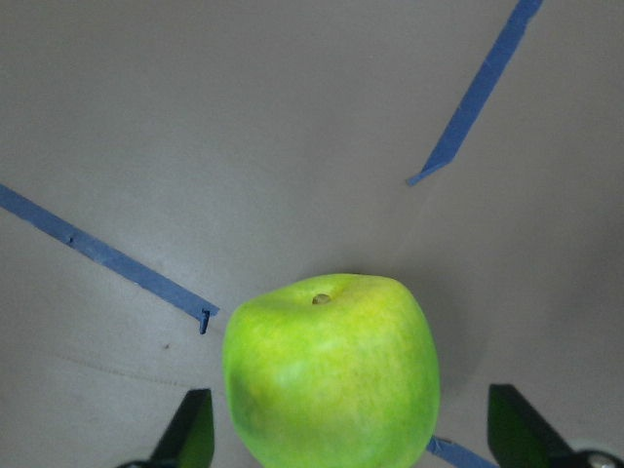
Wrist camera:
1. How far apart, point to point, are the surface at (265, 272) and the surface at (66, 45)? Reply in plain English.
My estimate is 0.149 m.
2. depth check: the surface at (243, 363) vs the surface at (532, 90), which is farther
Reply in plain English.
The surface at (532, 90), by depth.
3. What distance separates the surface at (265, 272) from the camera? Reply in plain English.
The depth is 0.215 m.
4. Judging from the image, how far is the surface at (81, 286) from the surface at (196, 337)? Reply in plain English.
Straight line: 0.063 m.
5. I'd like the distance from the camera to the surface at (132, 388). Reply in plain English.
The camera is 0.222 m from the surface at (132, 388).
6. how far between the surface at (132, 388) and the surface at (532, 90)
Reply in plain English.
Around 0.235 m, point to point.
